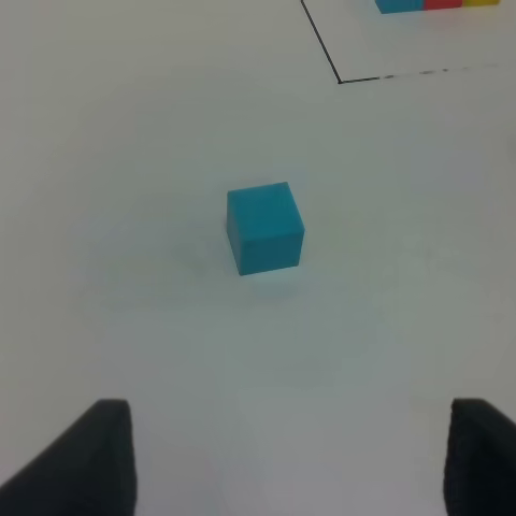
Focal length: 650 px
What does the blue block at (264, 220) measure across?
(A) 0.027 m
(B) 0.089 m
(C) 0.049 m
C
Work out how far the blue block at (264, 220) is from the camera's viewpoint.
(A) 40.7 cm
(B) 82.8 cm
A
